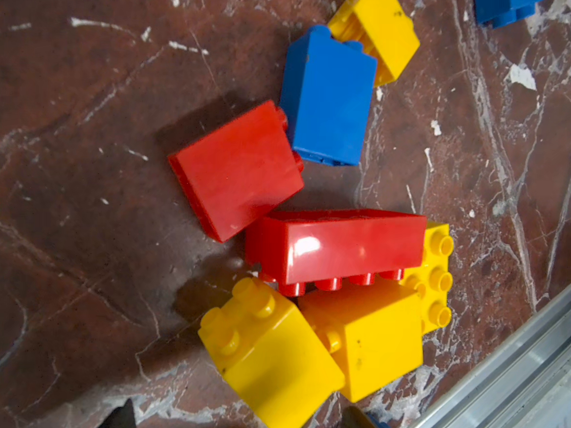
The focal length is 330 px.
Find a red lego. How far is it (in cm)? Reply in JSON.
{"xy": [321, 247], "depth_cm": 11.0}
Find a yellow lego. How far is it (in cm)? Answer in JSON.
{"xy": [273, 359], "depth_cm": 10.8}
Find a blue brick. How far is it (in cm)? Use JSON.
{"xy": [328, 69], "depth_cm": 11.9}
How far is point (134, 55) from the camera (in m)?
0.107
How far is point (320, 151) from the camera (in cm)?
12.2
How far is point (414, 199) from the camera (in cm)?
16.8
